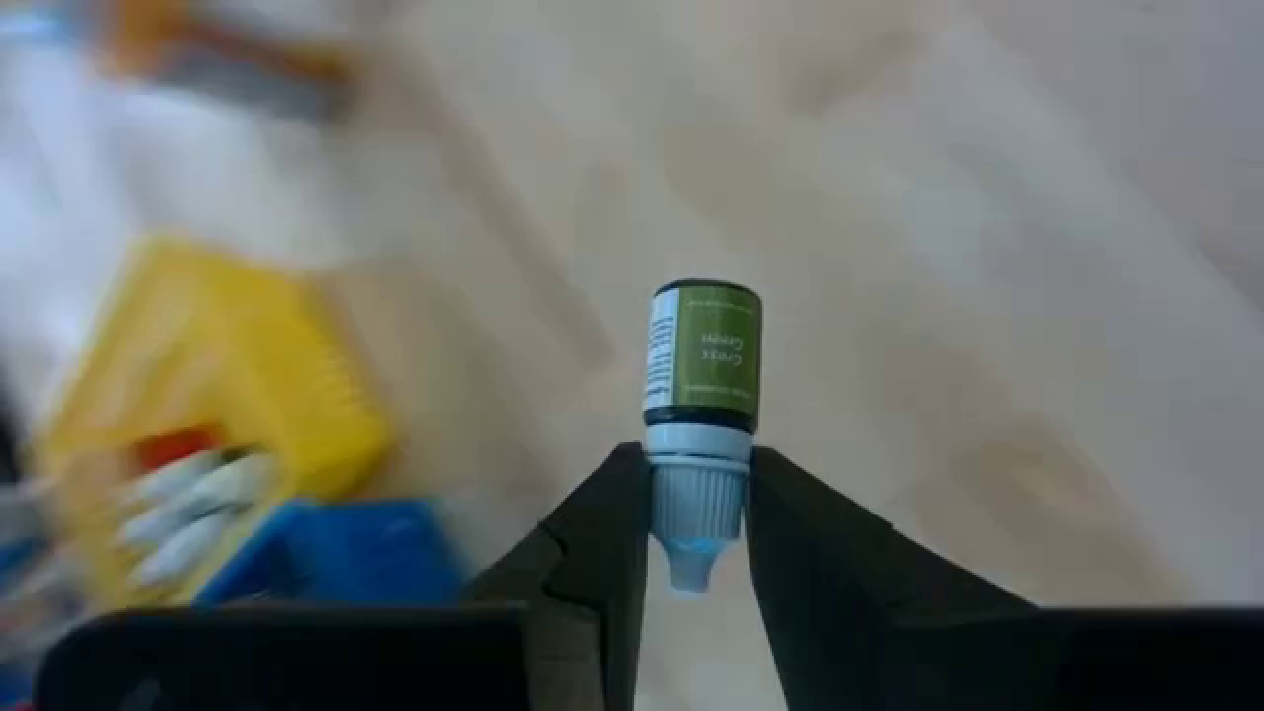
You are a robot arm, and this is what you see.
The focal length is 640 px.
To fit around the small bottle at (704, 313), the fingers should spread 1.7 cm.
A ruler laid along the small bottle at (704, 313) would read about 4.8 cm.
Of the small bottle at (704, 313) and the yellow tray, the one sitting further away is the yellow tray.
